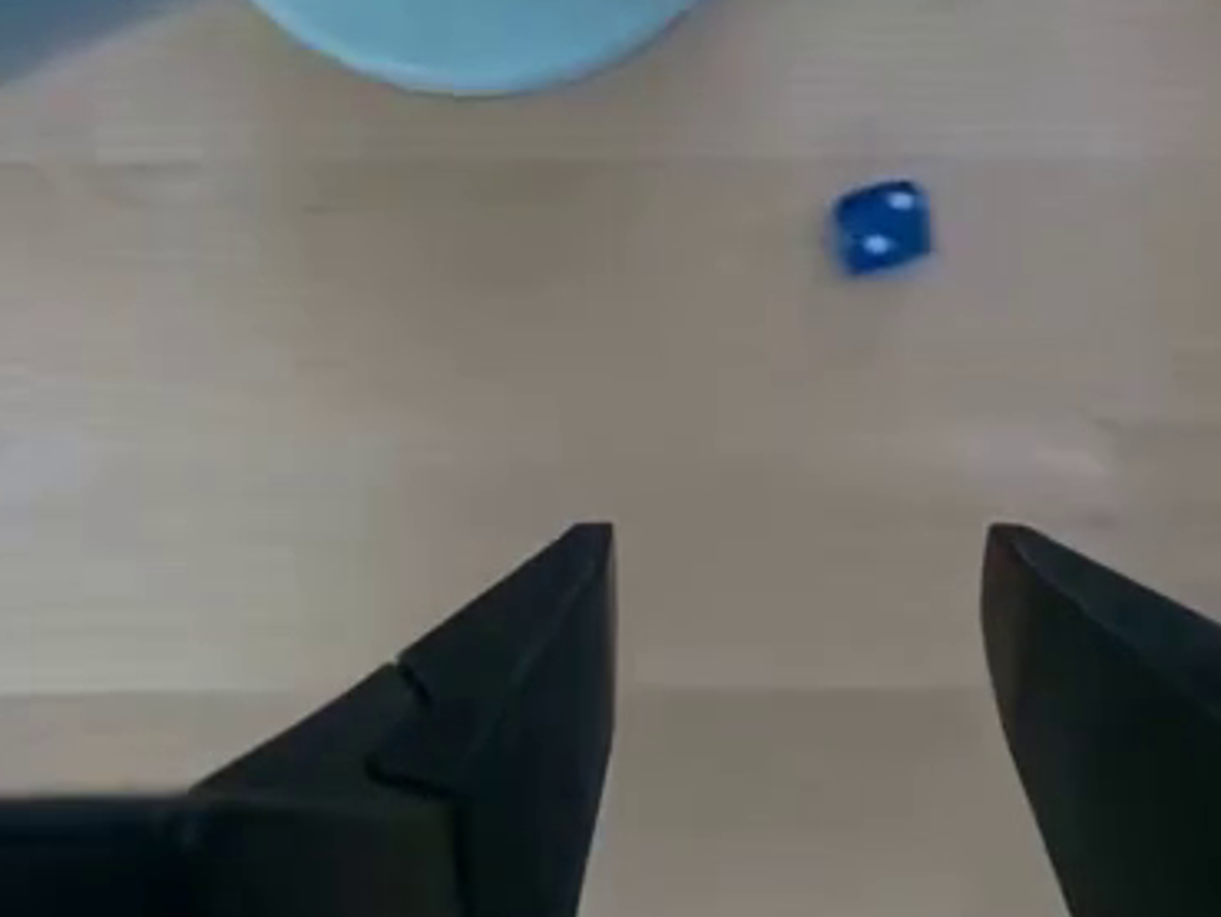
**Tell me how wide the small blue die is.**
about 1.6cm

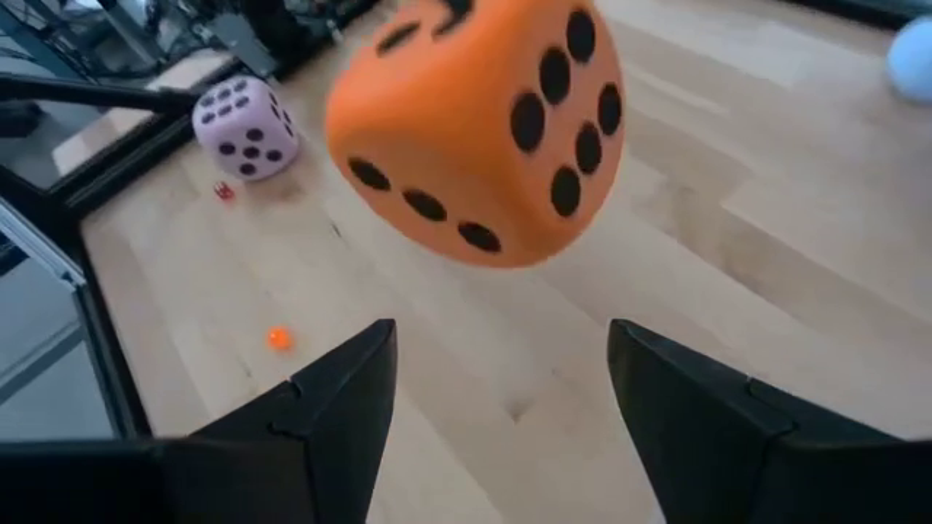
**Tell me how wide the pale pink die is.**
about 8.5cm

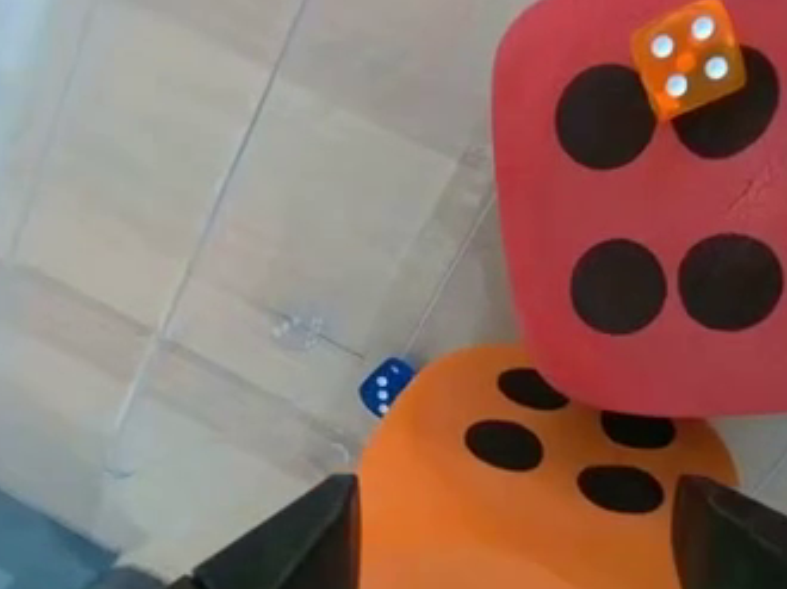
**Tell me how wide the small orange translucent die at <688, 58> is.**
about 1.4cm

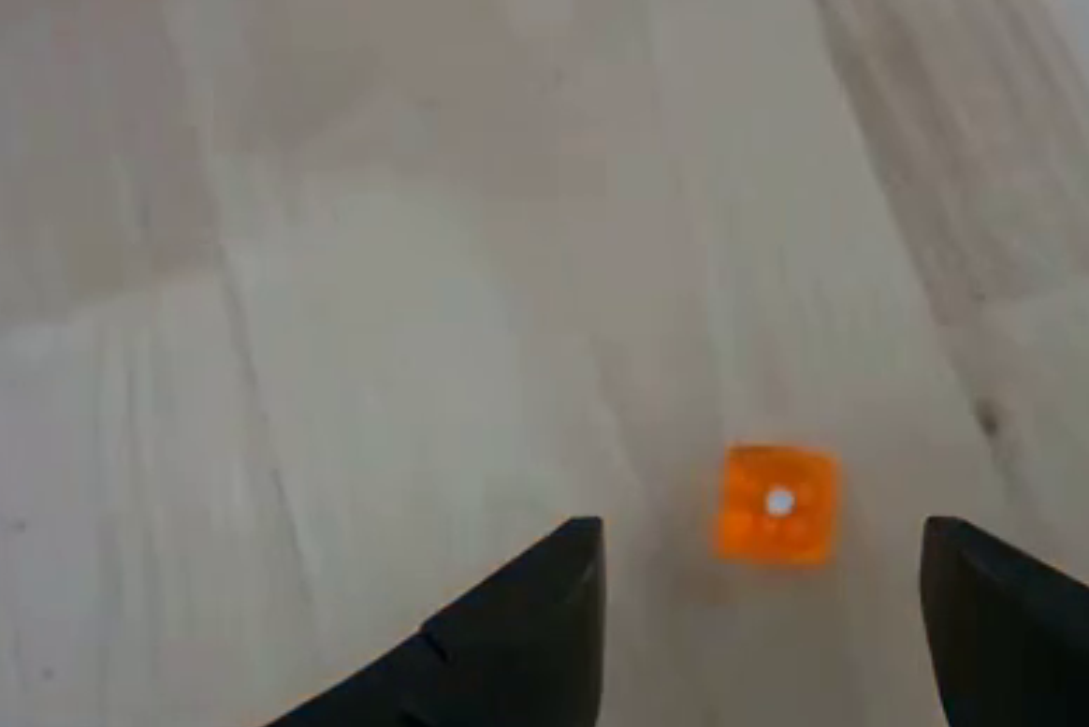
**Tell me how wide the tiny translucent orange die is.**
about 1.8cm

